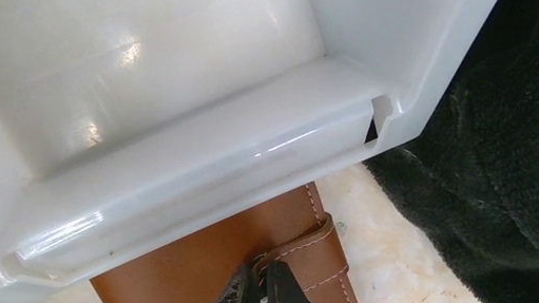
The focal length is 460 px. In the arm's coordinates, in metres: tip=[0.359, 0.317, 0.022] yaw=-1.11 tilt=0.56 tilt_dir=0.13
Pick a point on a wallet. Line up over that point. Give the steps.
Wallet: pixel (161, 288)
Spot straight below the gripper: (258, 256)
Error right in the picture ~ -0.033 m
Error up in the picture ~ -0.005 m
Picture right, in the arm's axes = (cos(yaw), sin(yaw)) = (cos(-1.11), sin(-1.11)) = (0.445, -0.896)
Picture up, in the arm's axes = (-sin(yaw), cos(yaw)) = (0.896, 0.445)
Move = error right * picture right + error up * picture up = -0.033 * (0.445, -0.896) + (-0.005) * (0.896, 0.445) = (-0.019, 0.027) m
Target = tip + move = (0.359, 0.317) + (-0.019, 0.027) = (0.340, 0.344) m
Distance to move = sqrt((-0.019)**2 + 0.027**2) = 0.033 m
Lined up to begin with (within 0.02 m)? 0.033 >= 0.02, so no
